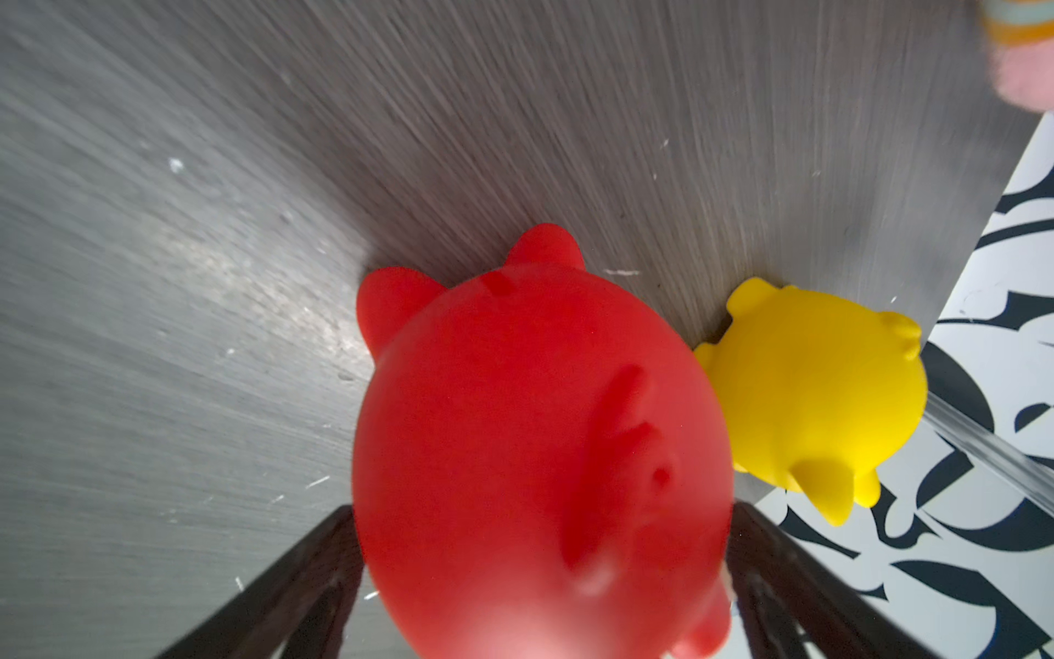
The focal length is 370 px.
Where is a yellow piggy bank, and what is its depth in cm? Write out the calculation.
Pixel: (814, 364)
Edges: (758, 477), (852, 302)
Size in pixels = √((852 − 758)² + (477 − 302)²) = 199 px
Real size ≈ 10.5 cm
Depth = focal length × real size / size in pixels = 370 × 10.5 / 199 = 19.5 cm
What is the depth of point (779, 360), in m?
0.198
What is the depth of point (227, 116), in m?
0.090
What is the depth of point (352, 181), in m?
0.109
